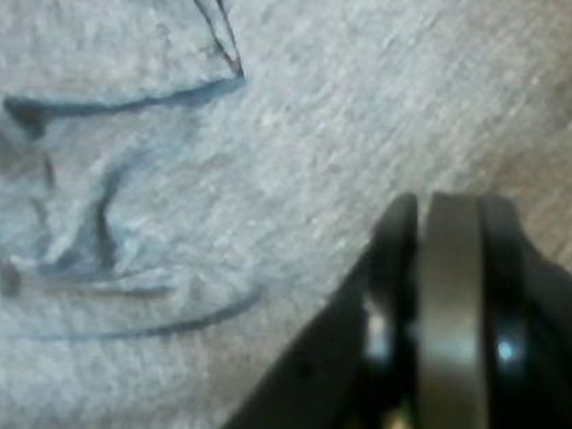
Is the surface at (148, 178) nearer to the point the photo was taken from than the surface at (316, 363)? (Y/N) N
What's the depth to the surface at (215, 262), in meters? 0.19
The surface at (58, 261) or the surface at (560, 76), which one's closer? surface at (560, 76)
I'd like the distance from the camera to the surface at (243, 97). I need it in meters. 0.19
